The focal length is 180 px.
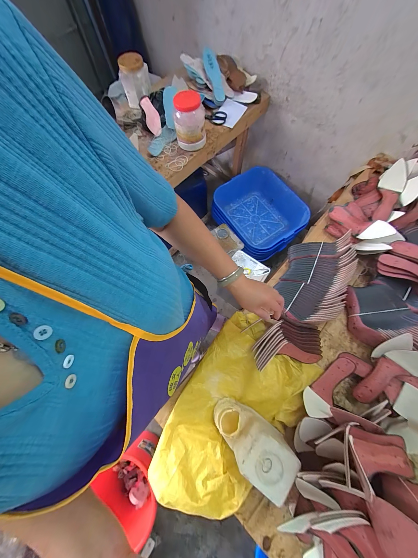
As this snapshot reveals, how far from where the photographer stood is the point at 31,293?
0.125 meters

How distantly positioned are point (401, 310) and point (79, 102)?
2.938 ft

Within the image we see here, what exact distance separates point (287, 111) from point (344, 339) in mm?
1231

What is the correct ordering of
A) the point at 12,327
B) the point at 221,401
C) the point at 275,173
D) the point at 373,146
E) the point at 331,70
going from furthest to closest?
the point at 275,173
the point at 373,146
the point at 331,70
the point at 221,401
the point at 12,327

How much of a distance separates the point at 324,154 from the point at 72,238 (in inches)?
54.86

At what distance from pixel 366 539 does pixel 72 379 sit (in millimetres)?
633

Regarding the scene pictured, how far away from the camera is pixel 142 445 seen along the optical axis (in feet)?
3.043

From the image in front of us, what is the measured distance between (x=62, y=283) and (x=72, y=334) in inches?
1.80

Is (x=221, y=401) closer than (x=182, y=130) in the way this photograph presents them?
Yes

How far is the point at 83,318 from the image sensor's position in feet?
0.497

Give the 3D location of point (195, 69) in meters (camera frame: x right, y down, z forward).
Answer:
(-0.077, -1.195, 1.033)

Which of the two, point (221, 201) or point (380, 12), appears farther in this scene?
point (221, 201)

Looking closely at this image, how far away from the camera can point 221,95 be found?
0.996m

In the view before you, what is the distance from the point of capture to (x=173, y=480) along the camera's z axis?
46.9 centimetres

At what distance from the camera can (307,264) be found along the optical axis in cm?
64.6

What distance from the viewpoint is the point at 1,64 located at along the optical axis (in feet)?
0.332

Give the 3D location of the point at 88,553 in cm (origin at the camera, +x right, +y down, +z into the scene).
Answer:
(-15.4, 35.1, 23.1)

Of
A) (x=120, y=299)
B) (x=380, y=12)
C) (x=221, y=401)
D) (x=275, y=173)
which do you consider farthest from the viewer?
(x=275, y=173)

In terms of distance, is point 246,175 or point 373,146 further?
point 246,175

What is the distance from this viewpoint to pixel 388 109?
76.5 cm

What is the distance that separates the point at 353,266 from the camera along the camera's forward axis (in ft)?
2.096

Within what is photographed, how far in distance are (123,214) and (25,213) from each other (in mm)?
69

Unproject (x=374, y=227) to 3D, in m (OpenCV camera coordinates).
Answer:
(0.601, -0.186, 0.658)
